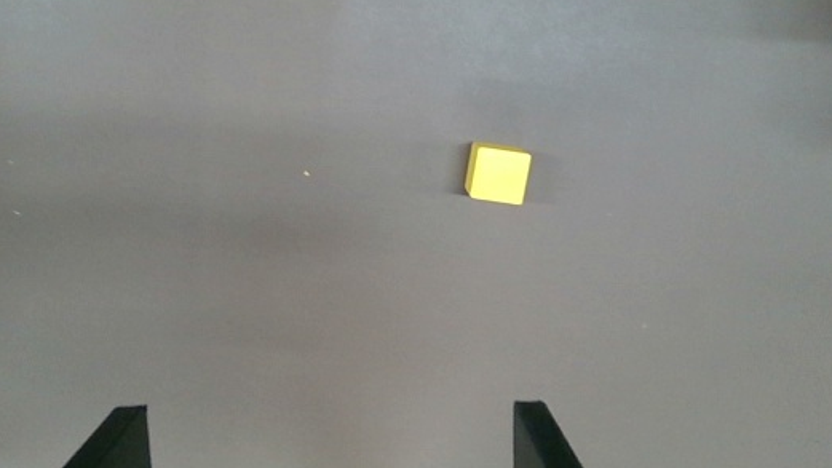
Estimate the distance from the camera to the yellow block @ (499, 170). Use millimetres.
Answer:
576 mm
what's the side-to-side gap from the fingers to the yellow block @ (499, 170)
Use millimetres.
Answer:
132 mm right
